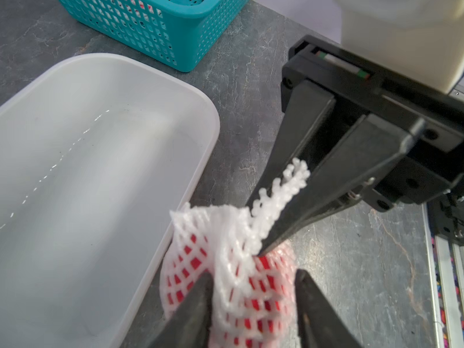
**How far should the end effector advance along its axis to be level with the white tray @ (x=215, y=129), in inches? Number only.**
5.1

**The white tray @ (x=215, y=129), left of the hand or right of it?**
left

